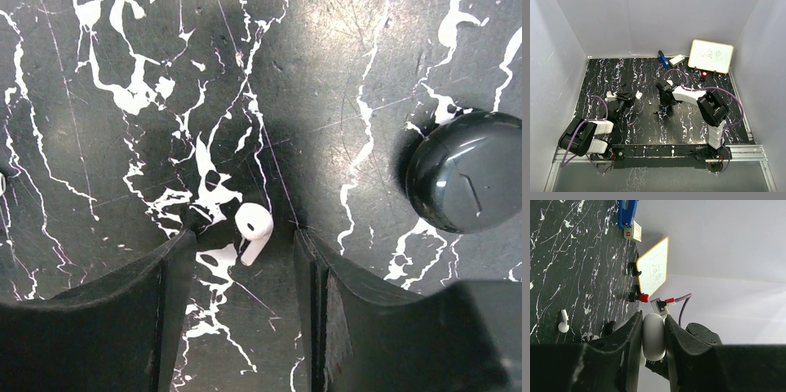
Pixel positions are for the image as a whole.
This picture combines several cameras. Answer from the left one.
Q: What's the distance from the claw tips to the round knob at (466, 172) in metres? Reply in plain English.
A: Distance from the fingertips to the round knob at (466, 172): 0.093 m.
